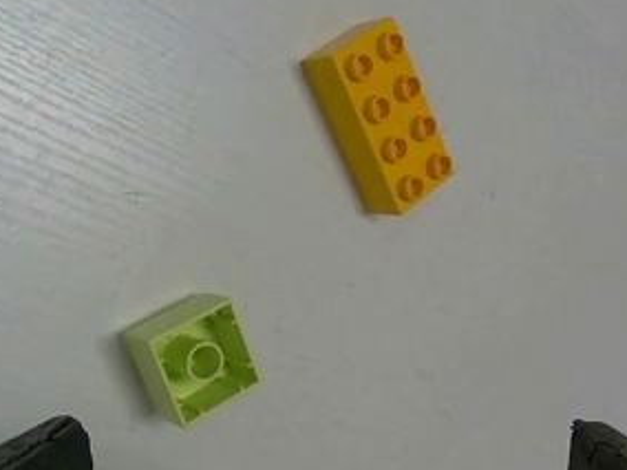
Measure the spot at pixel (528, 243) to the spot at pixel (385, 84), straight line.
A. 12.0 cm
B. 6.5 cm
A
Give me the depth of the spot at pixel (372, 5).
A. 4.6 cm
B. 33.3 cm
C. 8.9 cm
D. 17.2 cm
B
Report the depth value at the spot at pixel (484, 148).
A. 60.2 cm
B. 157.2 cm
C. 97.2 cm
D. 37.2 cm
D
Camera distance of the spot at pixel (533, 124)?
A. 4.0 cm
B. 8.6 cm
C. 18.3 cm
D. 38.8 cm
D
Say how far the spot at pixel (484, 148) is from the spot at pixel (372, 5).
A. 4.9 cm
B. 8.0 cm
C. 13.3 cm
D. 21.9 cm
B
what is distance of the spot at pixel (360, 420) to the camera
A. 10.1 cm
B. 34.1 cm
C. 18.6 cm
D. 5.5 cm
B
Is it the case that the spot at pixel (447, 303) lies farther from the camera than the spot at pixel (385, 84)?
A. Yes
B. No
A
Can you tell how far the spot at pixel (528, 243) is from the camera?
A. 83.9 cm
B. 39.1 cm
B
